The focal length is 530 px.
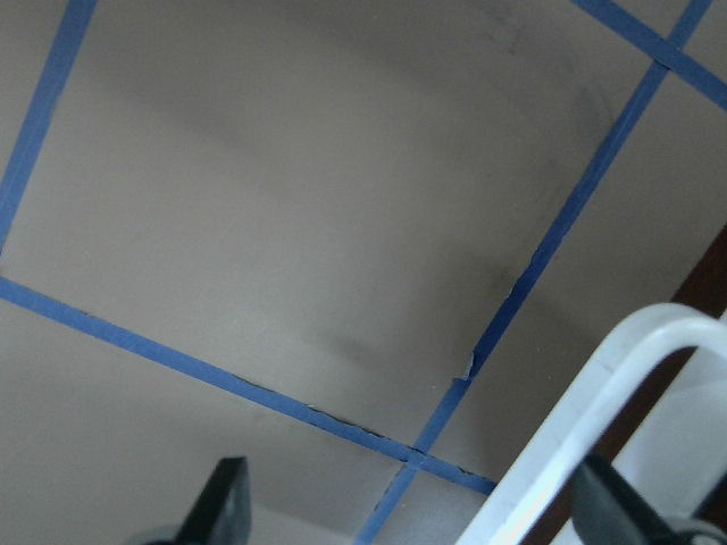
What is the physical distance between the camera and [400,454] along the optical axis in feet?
0.978

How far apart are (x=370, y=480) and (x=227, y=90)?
0.728ft

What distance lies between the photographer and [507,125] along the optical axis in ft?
0.826

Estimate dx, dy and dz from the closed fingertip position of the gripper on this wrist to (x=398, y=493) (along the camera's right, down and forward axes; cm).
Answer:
(0.6, 7.1, 14.6)

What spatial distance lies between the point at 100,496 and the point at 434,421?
0.615ft

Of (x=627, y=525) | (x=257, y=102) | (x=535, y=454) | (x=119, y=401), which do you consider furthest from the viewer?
(x=119, y=401)

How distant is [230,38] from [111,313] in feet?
0.465

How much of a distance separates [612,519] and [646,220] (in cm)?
19.6

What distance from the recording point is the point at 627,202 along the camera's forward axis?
0.270m

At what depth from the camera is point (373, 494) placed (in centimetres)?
30.5

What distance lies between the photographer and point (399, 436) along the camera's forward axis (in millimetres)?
296

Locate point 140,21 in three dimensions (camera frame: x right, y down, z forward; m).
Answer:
(-0.097, -0.105, 0.221)

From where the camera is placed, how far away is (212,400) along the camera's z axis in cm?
27.6

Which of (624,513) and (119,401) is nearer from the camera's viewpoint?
(624,513)

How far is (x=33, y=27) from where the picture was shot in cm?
21.8

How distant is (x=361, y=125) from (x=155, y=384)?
16.7cm

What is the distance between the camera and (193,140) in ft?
0.780

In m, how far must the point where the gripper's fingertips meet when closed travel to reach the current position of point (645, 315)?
0.087

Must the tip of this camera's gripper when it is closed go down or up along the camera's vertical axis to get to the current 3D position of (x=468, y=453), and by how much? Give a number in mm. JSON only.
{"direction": "down", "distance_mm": 47}

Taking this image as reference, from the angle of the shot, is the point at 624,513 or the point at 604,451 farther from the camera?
the point at 604,451

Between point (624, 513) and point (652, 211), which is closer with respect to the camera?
point (624, 513)

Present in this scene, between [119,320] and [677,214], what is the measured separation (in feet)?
0.952

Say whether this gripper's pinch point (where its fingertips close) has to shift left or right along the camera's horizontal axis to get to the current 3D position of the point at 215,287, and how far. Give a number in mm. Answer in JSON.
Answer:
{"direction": "left", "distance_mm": 87}

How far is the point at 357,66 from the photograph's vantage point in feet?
0.776

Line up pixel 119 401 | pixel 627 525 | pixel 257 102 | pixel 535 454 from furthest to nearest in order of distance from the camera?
pixel 119 401
pixel 257 102
pixel 535 454
pixel 627 525

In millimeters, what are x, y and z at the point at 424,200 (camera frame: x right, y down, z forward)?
(27, -34, 258)

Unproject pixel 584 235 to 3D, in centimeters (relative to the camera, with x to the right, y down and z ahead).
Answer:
(11.1, -1.7, 27.3)
